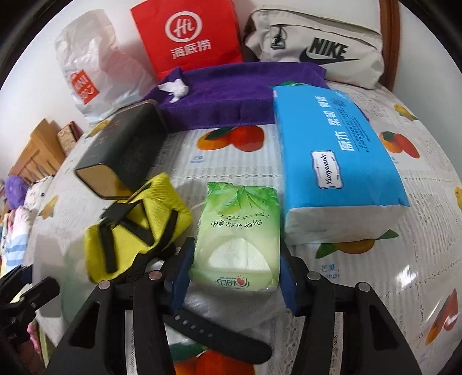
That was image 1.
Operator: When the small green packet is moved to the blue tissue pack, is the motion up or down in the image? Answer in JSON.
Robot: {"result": "up"}
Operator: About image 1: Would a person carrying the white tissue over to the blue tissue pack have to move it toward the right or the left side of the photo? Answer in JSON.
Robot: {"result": "right"}
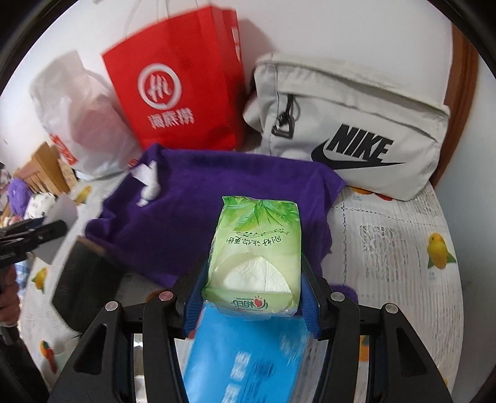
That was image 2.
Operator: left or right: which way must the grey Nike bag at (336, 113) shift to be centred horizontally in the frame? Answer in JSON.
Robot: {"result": "left"}
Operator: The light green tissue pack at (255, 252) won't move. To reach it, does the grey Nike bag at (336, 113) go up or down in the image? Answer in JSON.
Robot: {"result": "down"}
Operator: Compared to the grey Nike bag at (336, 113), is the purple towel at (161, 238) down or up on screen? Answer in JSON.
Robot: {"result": "down"}
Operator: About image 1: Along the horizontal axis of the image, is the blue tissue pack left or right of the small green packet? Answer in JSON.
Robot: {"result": "right"}
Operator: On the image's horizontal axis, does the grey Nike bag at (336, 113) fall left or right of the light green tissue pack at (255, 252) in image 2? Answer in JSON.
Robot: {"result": "right"}
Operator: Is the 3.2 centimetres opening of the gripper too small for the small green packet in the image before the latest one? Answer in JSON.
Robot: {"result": true}
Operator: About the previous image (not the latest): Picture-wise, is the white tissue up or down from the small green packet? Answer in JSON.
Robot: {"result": "up"}
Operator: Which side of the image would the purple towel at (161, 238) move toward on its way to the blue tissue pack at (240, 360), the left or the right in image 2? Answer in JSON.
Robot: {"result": "right"}
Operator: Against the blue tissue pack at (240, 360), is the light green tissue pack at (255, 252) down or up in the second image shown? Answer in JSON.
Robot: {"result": "up"}
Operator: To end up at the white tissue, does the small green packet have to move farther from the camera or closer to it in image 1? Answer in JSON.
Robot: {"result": "farther"}
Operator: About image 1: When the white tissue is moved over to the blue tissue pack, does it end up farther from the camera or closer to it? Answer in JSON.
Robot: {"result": "closer"}
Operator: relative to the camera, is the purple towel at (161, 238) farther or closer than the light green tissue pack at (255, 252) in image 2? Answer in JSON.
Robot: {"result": "farther"}
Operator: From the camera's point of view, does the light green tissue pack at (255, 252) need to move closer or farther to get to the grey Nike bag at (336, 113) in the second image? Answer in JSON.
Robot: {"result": "farther"}
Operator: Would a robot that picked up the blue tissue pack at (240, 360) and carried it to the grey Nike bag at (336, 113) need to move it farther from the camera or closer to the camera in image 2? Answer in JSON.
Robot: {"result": "farther"}
